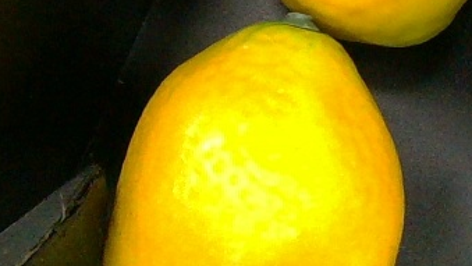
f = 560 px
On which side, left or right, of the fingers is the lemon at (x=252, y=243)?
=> That's left.
